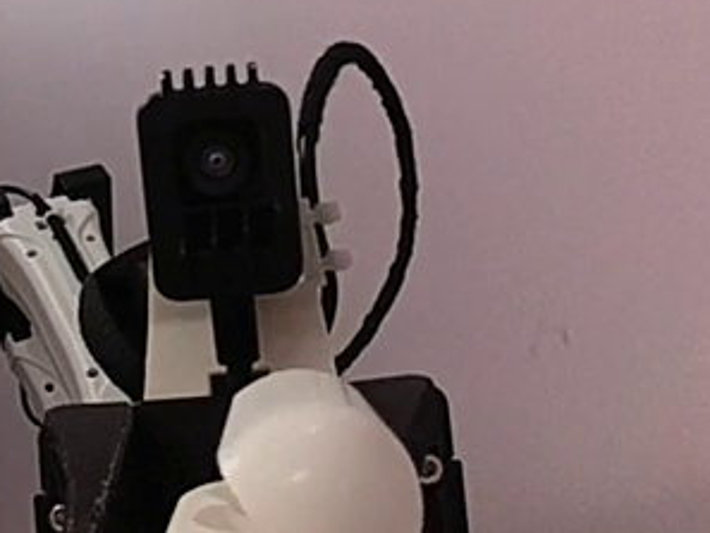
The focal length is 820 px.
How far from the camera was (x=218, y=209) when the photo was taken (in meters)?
0.180

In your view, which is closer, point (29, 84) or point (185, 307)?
point (185, 307)

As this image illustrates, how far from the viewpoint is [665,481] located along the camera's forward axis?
72.8cm

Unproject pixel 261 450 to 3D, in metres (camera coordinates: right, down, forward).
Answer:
(-0.010, 0.019, 0.084)

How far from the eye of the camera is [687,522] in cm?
73.5

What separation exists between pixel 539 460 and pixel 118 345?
53.5 centimetres

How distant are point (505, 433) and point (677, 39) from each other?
14.94 inches

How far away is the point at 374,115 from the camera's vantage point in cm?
66.4

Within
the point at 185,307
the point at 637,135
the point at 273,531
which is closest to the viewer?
the point at 273,531

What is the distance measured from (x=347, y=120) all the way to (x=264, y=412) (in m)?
0.588

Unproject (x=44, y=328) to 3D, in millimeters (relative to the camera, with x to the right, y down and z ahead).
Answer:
(-158, 34, 397)

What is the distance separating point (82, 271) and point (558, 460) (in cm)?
48.0

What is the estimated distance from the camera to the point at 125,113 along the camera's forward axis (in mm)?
647

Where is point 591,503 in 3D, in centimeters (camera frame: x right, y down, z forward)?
(22.4, 22.1, 72.5)

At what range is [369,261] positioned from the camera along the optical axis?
68.0 centimetres

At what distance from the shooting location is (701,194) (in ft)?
2.279

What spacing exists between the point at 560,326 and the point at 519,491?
154 millimetres

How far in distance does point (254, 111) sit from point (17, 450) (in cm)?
60.8

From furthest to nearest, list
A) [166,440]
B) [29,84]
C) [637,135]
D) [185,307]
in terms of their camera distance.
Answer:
[637,135] > [29,84] > [185,307] > [166,440]

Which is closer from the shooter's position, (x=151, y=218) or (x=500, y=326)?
(x=151, y=218)

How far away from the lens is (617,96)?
2.221 feet

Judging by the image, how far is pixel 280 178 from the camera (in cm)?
18.2
